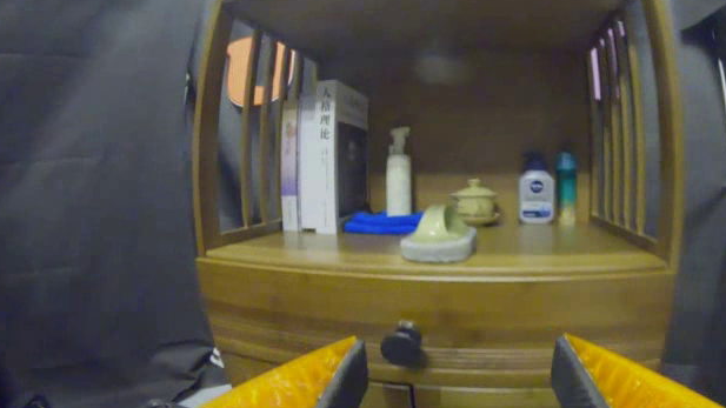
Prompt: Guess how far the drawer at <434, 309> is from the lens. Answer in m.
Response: 0.351

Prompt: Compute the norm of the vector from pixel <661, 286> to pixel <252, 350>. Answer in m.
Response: 0.473

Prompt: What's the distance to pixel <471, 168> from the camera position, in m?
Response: 0.677

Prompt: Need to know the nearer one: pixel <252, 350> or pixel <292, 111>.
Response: pixel <252, 350>

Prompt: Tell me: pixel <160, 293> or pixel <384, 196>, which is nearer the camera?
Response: pixel <384, 196>

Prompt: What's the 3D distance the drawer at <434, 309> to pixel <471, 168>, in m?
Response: 0.401

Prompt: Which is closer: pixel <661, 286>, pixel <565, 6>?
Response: pixel <661, 286>

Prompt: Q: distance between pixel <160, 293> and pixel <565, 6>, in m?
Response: 1.432

